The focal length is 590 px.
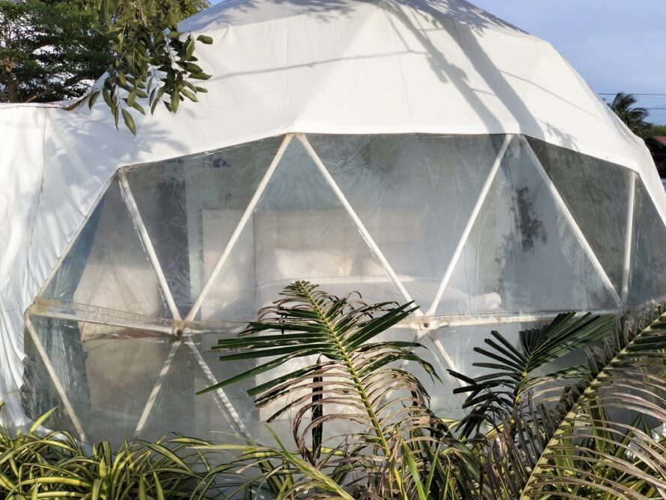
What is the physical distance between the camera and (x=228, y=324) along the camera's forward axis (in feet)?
13.2

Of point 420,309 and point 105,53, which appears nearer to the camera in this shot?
point 420,309

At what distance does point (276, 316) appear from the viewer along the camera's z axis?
12.8 ft

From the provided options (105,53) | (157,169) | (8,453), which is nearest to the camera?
(8,453)

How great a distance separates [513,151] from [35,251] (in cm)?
386

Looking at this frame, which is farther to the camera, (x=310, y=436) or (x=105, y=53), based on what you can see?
(x=105, y=53)

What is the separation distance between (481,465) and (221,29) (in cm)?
402

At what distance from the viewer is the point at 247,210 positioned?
4.16m

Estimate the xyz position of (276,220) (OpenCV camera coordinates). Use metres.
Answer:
(-0.39, -0.20, 4.15)

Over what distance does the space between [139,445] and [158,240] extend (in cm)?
144

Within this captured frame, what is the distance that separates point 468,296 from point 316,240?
1139 millimetres

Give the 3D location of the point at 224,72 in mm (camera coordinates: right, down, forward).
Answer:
(-839, -1381, 4657)

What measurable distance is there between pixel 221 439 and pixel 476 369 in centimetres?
185

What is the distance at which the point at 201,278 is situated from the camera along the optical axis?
416cm

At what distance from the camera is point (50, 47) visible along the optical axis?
600 inches

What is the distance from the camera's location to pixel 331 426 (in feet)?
13.3

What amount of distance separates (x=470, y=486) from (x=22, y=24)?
1507 centimetres

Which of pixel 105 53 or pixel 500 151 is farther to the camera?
pixel 105 53

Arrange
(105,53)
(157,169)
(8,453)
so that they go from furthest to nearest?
(105,53) → (157,169) → (8,453)

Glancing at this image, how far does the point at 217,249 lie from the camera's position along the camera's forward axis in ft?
13.7

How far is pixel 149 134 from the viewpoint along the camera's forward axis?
4478 millimetres

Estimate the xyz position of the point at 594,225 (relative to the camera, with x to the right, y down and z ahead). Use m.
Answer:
(2.02, -0.19, 4.54)

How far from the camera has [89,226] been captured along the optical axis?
4.55 metres
